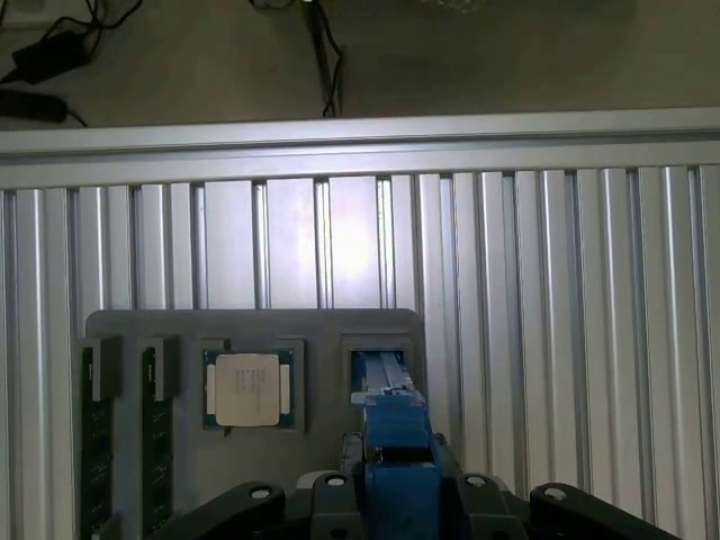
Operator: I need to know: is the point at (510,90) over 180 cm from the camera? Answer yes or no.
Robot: No
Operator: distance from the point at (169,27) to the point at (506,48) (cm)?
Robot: 87.5 cm
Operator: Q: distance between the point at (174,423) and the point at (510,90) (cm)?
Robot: 113.9 cm
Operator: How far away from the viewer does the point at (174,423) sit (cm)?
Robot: 26.8 cm
